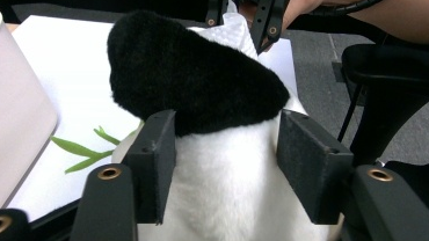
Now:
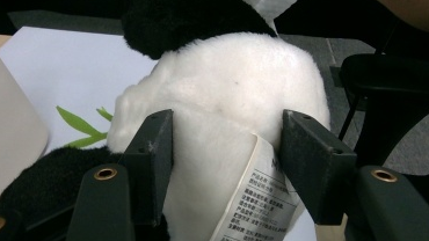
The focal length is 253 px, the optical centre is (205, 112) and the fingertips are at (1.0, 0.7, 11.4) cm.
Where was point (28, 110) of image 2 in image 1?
[39, 92]
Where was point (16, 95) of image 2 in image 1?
[29, 76]
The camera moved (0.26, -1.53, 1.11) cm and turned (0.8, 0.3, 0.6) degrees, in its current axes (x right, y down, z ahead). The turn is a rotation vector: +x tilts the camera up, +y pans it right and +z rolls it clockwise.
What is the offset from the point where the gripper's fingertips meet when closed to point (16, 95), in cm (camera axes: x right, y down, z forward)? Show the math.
In image 1: (29, 76)
Lens distortion: small
Without the rotation = (29, 76) rotated by (-0.8, -0.3, -0.6) degrees = (27, 81)
Parallax in y = 81 - 95 = -14 px
Pixels from centre = 81 - 112 = -31 px
Depth = (focal length × move down - pixels from centre × move ahead) / parallax = (253 × (-1.53) - (-31) × 1.11) / (-14) = (-387.09 - (-34.41)) / (-14) = -352.68 / (-14) = 25.2 cm
Right of the camera ≈ -19.1 cm
Down from the camera ≈ -1.7 cm
From the fingertips = (right, down, depth) - fingertips = (-19.1, -1.7, 25.2) - (1.0, 0.7, 11.4) = (-20.1, -2.4, 13.8) cm
Would closing now pinch that exact spot? no
